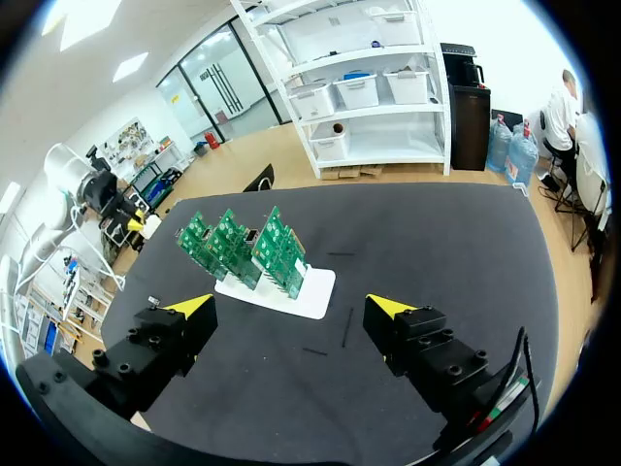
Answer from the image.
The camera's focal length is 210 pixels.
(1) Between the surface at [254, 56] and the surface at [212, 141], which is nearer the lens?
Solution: the surface at [254, 56]
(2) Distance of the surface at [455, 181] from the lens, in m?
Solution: ~1.20 metres
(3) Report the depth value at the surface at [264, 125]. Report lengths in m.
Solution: ~3.48 metres
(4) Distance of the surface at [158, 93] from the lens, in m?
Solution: ~2.92 metres
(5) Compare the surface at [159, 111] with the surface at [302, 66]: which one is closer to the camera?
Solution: the surface at [302, 66]
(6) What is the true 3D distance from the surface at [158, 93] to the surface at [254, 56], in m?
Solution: ~2.34 metres
